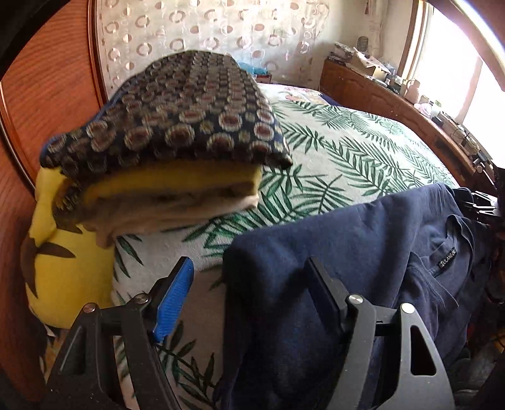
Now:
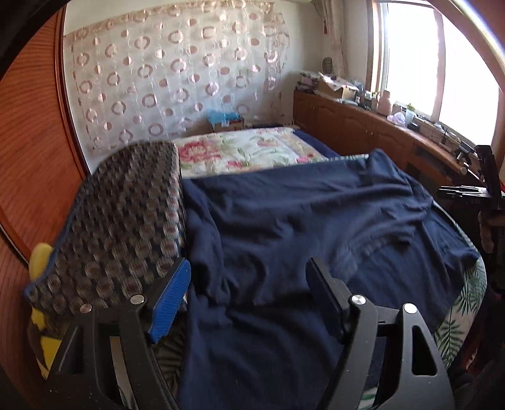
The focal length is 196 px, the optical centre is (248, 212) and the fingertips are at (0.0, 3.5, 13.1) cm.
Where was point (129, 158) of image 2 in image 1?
[190, 58]
